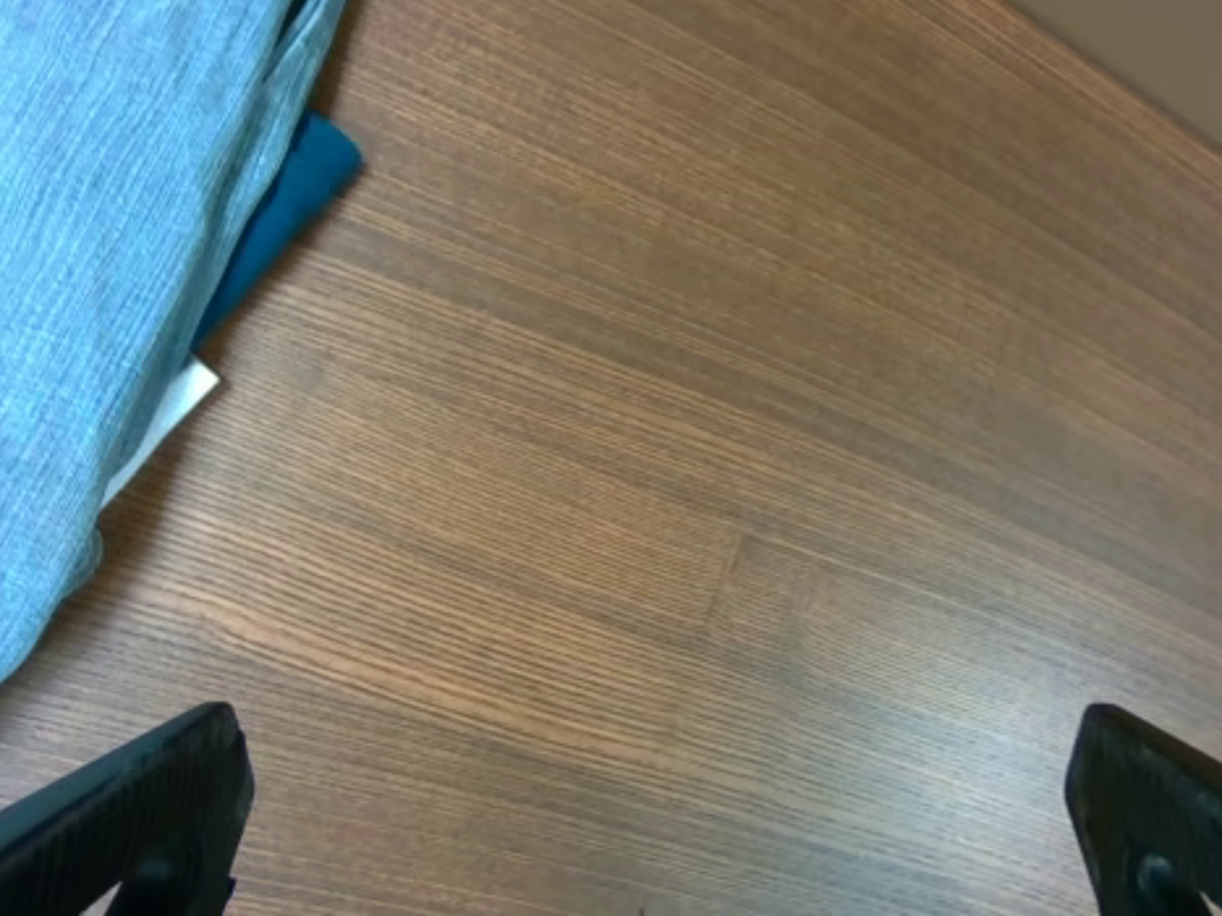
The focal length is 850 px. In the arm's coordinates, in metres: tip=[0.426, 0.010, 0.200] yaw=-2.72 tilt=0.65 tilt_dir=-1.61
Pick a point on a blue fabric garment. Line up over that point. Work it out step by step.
Blue fabric garment: at (64, 108)
Where the gripper would land: (465, 610)
Gap right in the picture ≈ -0.122 m
Gap up in the picture ≈ 0.145 m
Picture right, in the arm's axes = (cos(yaw), sin(yaw)) = (cos(-2.72), sin(-2.72)) = (-0.912, -0.409)
Picture up, in the arm's axes = (-sin(yaw), cos(yaw)) = (0.409, -0.912)
Move = gap right × picture right + gap up × picture up = -0.122 × (-0.912, -0.409) + 0.145 × (0.409, -0.912) = (0.171, -0.082) m
Target = tip + move = (0.426, 0.010) + (0.171, -0.082) = (0.597, -0.072) m
Distance to move = √(0.171² + (-0.082)²) = 0.190 m
Lined up already (within 0.02 m)? 0.190 ≥ 0.02, so no
